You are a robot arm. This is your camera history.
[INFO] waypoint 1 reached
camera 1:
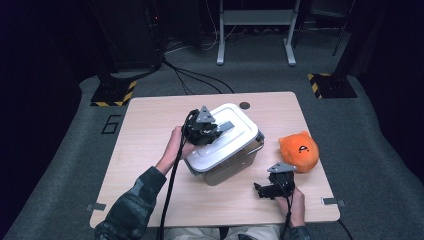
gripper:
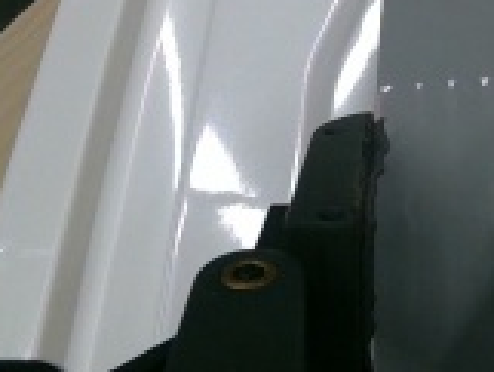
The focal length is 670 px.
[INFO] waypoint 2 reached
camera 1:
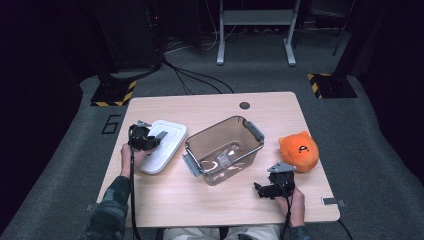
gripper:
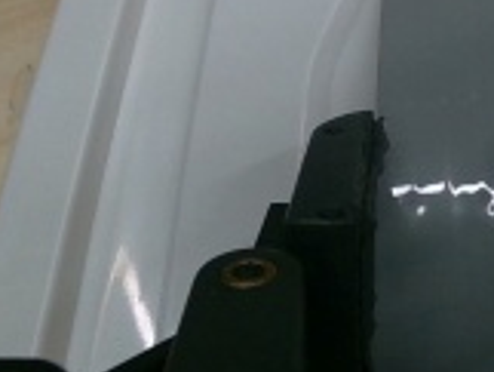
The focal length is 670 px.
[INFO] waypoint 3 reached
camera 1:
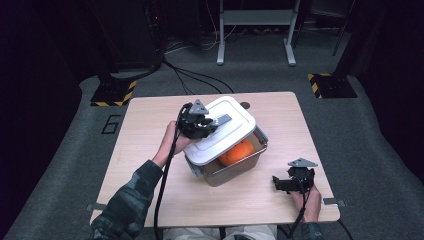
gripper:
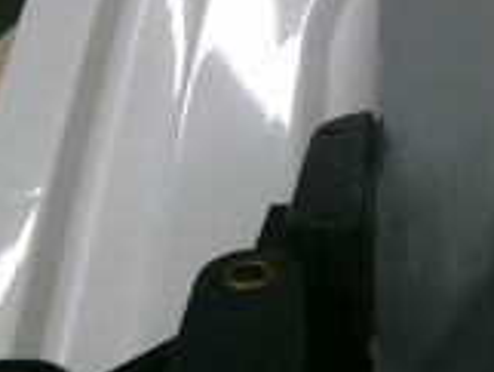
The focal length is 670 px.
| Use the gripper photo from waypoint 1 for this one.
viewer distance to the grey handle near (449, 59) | 104 mm |
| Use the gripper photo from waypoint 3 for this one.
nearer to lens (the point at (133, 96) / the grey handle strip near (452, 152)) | the grey handle strip near (452, 152) |
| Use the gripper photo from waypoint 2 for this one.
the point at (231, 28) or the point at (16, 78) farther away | the point at (16, 78) |
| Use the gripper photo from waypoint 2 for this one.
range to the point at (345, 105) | 121 mm |
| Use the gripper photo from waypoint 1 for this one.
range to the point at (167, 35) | 149 mm |
